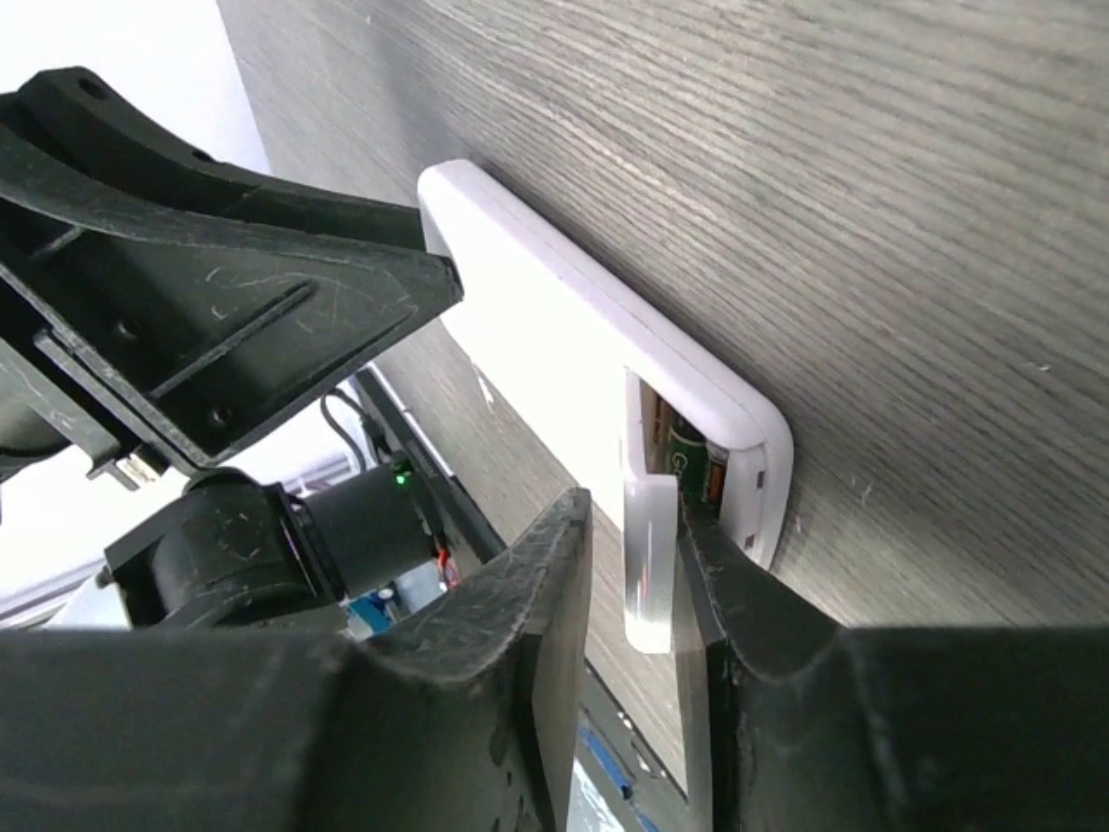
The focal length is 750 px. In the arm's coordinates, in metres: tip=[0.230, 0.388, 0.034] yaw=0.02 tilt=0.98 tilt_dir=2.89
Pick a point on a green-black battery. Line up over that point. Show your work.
Green-black battery: pixel (685, 437)
Spot straight below the gripper: (719, 460)
Offset right in the picture ≈ 0.003 m
Offset up in the picture ≈ 0.014 m
Picture right, in the arm's axes = (cos(yaw), sin(yaw)) = (cos(0.02), sin(0.02)) = (1.000, 0.020)
Picture up, in the arm's axes = (-sin(yaw), cos(yaw)) = (-0.020, 1.000)
Move = offset right * picture right + offset up * picture up = 0.003 * (1.000, 0.020) + 0.014 * (-0.020, 1.000) = (0.003, 0.014) m
Target = tip + move = (0.230, 0.388) + (0.003, 0.014) = (0.233, 0.402) m
Length of the move = sqrt(0.003^2 + 0.014^2) = 0.014 m
Lined up before moving (within 0.02 m)? 0.014 < 0.02, so yes
